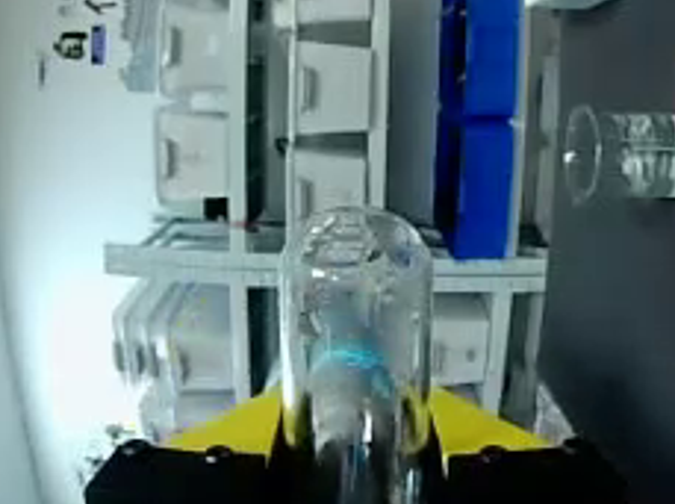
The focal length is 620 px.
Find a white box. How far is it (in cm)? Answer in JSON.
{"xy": [331, 75], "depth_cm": 173.8}
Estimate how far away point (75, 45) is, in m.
2.338
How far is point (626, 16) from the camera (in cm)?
49.9
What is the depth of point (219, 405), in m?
2.028
